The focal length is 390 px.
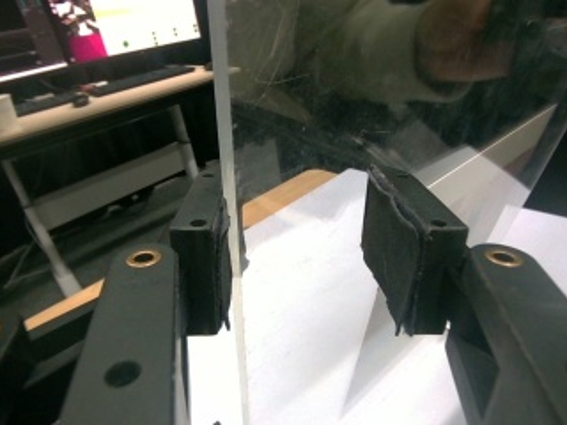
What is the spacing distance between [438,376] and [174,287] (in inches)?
13.17

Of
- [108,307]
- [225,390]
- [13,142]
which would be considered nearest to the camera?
[108,307]

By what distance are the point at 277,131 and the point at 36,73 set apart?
1.691 metres

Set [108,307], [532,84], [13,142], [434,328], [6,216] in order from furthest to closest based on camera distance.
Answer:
[6,216] > [13,142] > [532,84] > [434,328] > [108,307]

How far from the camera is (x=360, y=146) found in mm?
132

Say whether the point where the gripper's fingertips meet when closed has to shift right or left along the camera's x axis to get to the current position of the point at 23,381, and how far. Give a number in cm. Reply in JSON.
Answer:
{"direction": "left", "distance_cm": 4.6}

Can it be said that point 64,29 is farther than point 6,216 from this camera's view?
No

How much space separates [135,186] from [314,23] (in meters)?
1.874

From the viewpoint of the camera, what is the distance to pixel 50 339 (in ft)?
0.234

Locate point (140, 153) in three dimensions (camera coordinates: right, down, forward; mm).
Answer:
(-757, -315, 2026)

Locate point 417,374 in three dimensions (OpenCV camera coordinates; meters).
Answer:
(0.118, 0.143, 0.339)

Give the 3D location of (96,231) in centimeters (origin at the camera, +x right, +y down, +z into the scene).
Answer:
(-98.0, 9.8, 199.6)

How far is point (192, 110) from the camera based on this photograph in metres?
2.275

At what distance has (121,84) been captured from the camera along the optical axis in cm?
145.4

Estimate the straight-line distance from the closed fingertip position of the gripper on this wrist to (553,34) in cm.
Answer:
15.9

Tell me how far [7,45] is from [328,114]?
1.692m

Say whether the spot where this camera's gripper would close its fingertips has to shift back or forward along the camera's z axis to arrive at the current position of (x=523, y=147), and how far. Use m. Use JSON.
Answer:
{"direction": "forward", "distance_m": 0.117}

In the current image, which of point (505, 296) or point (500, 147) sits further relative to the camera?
point (500, 147)

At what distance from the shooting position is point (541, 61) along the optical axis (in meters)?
0.183

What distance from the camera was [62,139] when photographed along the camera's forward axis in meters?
1.062

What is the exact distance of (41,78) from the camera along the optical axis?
4.775 feet

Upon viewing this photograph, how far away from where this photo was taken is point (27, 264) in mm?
1750

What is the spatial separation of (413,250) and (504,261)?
17mm

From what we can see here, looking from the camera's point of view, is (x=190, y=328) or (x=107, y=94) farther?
(x=107, y=94)

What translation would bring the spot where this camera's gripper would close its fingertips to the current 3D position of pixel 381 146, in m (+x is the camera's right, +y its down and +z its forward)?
(0.033, -0.020, 0.035)

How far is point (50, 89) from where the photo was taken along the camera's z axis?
1486mm

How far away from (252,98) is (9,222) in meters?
1.959
